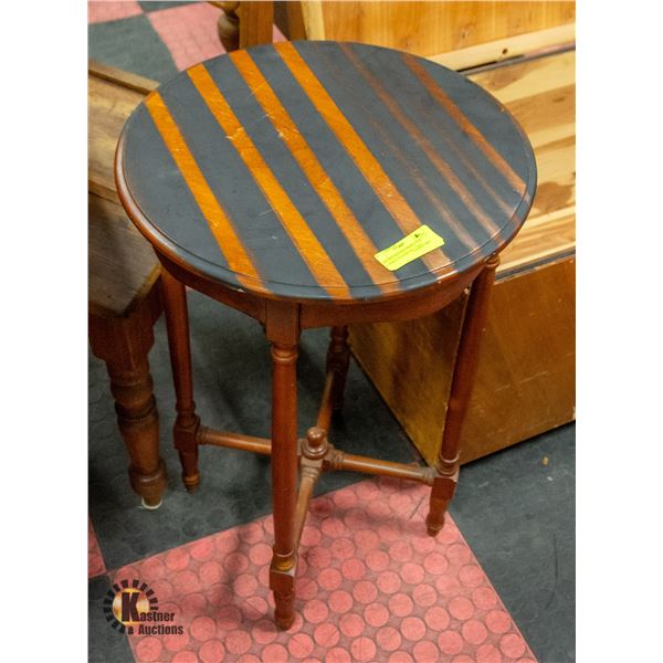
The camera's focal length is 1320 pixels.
The longest visible dimension of the round side table @ (315, 232) is 2.2 ft.
Seen from the camera, the yellow auction tag @ (409, 248) lies at a depth of 4.8 ft.
The width of the round side table @ (315, 232) is 1.5 ft.
The round side table @ (315, 232) appears at a camera distance of 4.8 ft.
Relative to the camera, the turned wooden leg @ (284, 456) sits at a depth of 5.2 ft.
